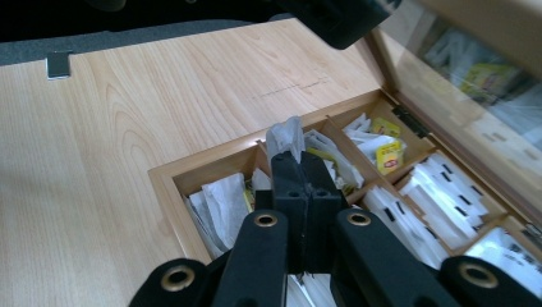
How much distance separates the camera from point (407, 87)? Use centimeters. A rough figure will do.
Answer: 24
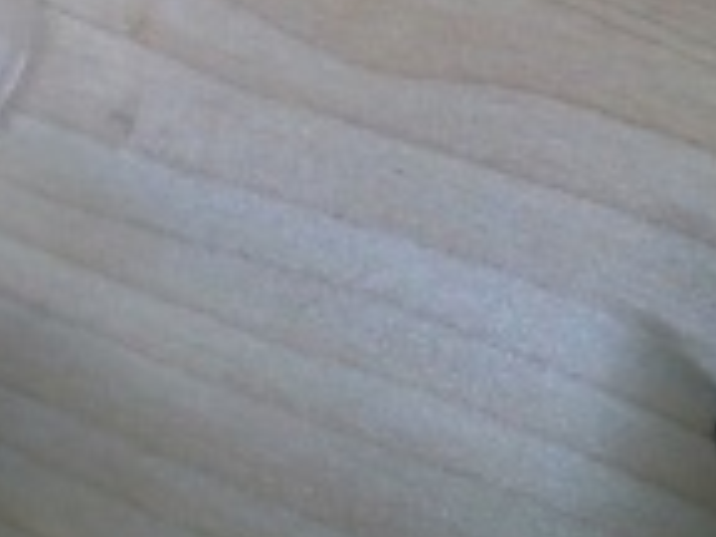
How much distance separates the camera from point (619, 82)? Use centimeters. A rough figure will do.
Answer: 12
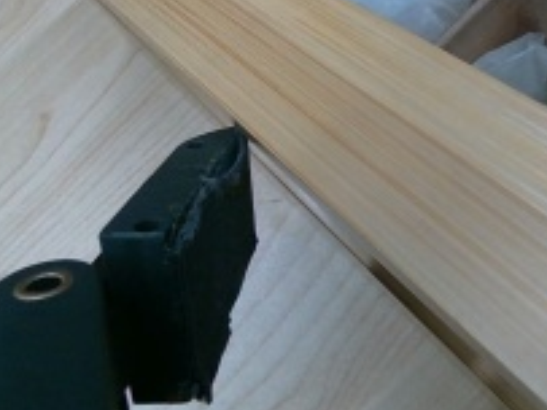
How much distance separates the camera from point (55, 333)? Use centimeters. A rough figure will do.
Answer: 7
